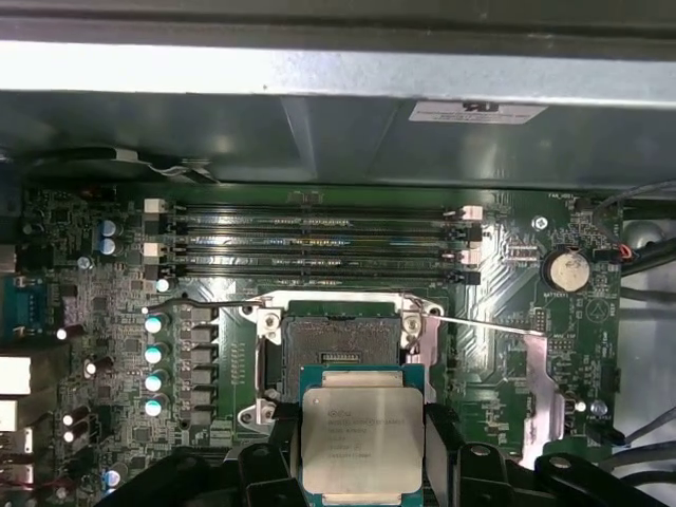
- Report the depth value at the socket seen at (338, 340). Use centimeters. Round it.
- That's 21 cm.
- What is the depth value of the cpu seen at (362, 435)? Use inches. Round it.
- Close to 6 in.
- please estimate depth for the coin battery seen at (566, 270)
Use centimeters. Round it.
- The camera is 21 cm from the coin battery seen at (566, 270).
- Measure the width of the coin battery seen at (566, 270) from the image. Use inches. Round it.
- Approximately 1 in.
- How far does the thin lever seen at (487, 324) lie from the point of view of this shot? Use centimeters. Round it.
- I'd say 21 cm.
